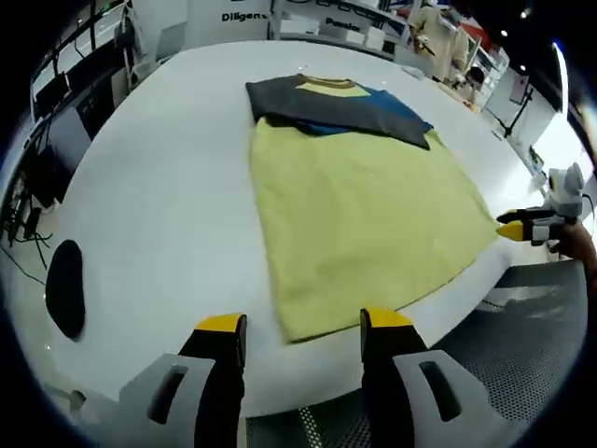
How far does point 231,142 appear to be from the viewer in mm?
205

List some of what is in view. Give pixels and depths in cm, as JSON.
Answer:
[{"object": "white table", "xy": [159, 187], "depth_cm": 16.2}]

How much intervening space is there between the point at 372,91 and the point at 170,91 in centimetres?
44.6

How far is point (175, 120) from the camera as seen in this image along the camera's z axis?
0.22m

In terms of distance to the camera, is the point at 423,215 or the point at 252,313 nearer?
the point at 252,313

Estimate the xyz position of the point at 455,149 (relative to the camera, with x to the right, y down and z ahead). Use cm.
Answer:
(33.5, -16.3, 31.6)

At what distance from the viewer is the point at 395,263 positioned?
15.8cm

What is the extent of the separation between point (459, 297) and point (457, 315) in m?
0.02

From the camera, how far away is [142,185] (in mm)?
159

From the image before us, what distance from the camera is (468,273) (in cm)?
16.6

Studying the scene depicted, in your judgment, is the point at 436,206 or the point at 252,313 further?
the point at 436,206

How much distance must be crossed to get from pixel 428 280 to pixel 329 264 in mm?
101

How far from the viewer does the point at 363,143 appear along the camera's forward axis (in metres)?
0.23

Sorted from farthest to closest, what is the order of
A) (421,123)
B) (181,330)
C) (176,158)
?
(421,123), (176,158), (181,330)

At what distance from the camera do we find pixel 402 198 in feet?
0.65

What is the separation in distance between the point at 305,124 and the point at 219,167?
118mm

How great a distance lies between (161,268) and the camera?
0.13m

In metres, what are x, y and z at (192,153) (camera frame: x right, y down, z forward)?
(-0.125, -0.080, 0.190)
